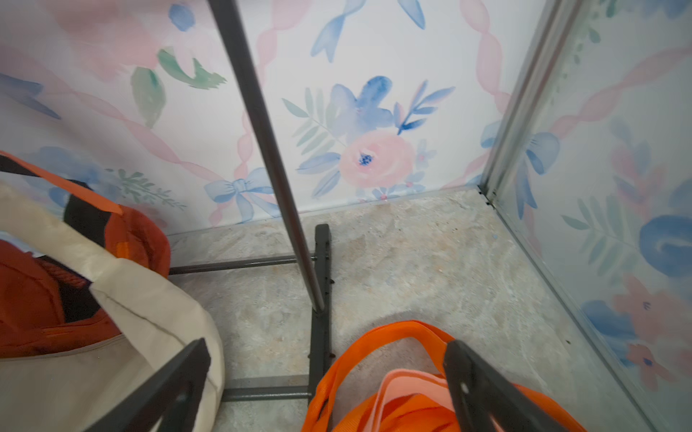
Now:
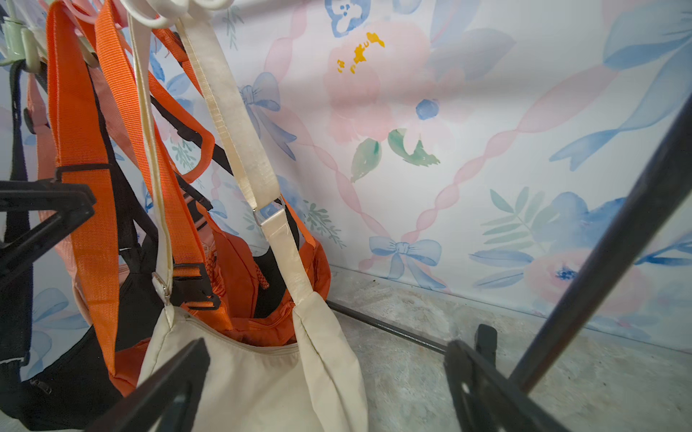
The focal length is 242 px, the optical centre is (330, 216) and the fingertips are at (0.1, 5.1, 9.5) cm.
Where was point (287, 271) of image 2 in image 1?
[56, 247]
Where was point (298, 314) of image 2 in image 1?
[99, 289]
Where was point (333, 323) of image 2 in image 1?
[156, 280]
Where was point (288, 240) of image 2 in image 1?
[25, 209]
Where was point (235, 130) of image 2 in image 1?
out of view
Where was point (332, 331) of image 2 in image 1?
[156, 288]
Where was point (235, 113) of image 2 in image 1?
out of view
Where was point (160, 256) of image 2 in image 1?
out of view
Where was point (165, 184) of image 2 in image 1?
out of view
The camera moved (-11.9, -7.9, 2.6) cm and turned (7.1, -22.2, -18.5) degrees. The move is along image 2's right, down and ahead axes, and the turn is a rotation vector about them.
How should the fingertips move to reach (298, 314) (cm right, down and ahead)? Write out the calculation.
Match in image 1: (99, 289)
Lens distortion: small
Without the rotation = (99, 289) rotated by (-7.1, 22.2, 18.5) degrees = (219, 252)
Shift in x = 219 - 298 = -79 px
Pixels from centre = 219 - 330 = -111 px
Depth = (focal length * move right - pixels from centre * move ahead) / shift = (242 * (-11.9) - (-111) * 2.6) / (-79) = (-2879.8 - (-288.6)) / (-79) = -2591.2 / (-79) = 32.8 cm
Right of the camera: about -4.4 cm
Down from the camera: about 12.4 cm
Offset = (right, down, depth) - fingertips = (-4.4, 12.4, 32.8) - (0.1, 5.1, 9.5) = (-4.5, 7.3, 23.3) cm
If I closed now, would that point be between the fingertips? no
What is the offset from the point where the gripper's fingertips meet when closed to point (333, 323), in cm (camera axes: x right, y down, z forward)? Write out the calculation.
Match in image 1: (156, 280)
Lens distortion: small
Without the rotation = (156, 280) rotated by (-7.1, 22.2, 18.5) degrees = (255, 262)
Shift in x = 255 - 333 = -78 px
Pixels from centre = 255 - 330 = -75 px
Depth = (focal length * move right - pixels from centre * move ahead) / shift = (242 * (-11.9) - (-75) * 2.6) / (-78) = (-2879.8 - (-195)) / (-78) = -2684.8 / (-78) = 34.4 cm
Right of the camera: about 0.5 cm
Down from the camera: about 14.3 cm
Offset = (right, down, depth) - fingertips = (0.5, 14.3, 34.4) - (0.1, 5.1, 9.5) = (0.4, 9.2, 24.9) cm
If I closed now, would that point be between the fingertips? no
